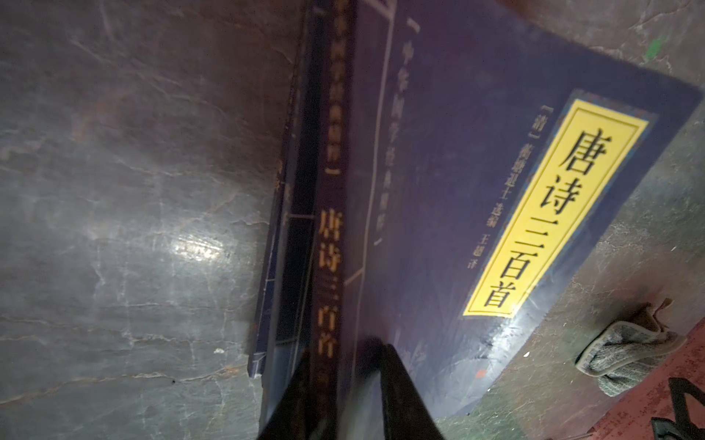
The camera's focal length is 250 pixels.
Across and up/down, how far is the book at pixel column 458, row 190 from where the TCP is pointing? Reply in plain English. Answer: 1.5 inches to the right and 2.3 inches up should do it.
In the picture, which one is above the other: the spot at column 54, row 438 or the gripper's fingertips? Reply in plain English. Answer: In the picture, the gripper's fingertips are above the spot at column 54, row 438.
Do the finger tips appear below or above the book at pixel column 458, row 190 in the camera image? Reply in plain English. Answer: In the camera image, the finger tips are below the book at pixel column 458, row 190.
